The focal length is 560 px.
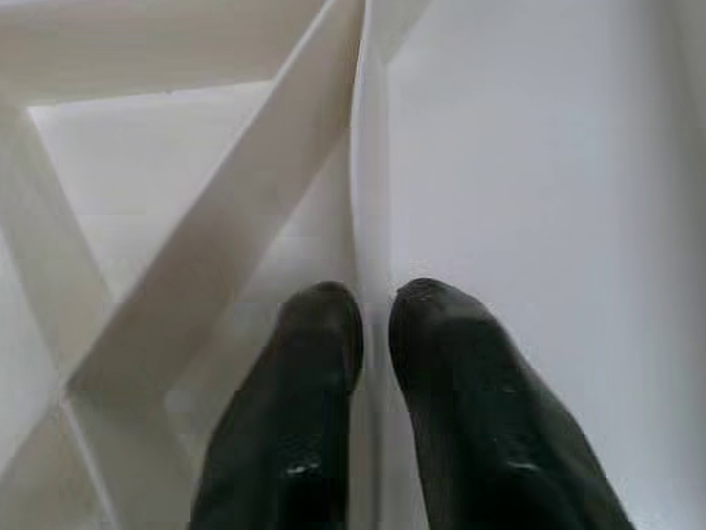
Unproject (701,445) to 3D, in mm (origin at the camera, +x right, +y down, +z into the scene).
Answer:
(61, 32, 100)

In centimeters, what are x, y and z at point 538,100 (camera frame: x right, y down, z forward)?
(4.2, -3.8, 13.0)

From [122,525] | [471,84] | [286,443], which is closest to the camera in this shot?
[286,443]

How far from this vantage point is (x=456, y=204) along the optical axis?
0.12 m

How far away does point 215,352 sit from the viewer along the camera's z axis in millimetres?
120

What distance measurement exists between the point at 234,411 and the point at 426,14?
111 millimetres

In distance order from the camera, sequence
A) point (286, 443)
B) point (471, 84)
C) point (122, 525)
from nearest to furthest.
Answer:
point (286, 443) < point (122, 525) < point (471, 84)

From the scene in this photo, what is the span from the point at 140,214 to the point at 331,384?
8.7 cm

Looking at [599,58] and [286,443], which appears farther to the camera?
[599,58]

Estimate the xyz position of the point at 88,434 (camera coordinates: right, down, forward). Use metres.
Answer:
(-0.046, 0.030, 0.093)

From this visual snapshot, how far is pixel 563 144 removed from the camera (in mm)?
126

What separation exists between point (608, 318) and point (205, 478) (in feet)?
0.28

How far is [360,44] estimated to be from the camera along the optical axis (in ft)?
0.40

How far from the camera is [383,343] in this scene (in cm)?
10.3

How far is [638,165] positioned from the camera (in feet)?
0.40

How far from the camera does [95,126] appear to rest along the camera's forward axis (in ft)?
0.49

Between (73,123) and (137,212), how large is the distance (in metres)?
0.04

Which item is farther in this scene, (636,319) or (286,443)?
(636,319)

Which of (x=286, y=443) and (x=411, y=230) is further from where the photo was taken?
(x=411, y=230)

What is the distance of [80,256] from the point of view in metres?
0.13

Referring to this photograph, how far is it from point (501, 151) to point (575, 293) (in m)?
0.04

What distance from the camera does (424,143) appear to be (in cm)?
12.7
